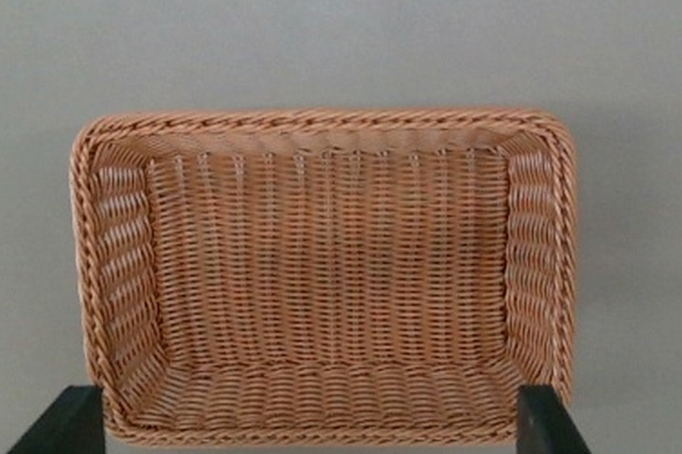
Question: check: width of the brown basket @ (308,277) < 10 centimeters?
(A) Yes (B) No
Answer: B

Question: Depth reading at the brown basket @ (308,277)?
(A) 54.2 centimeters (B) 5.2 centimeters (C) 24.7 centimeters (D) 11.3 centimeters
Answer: A

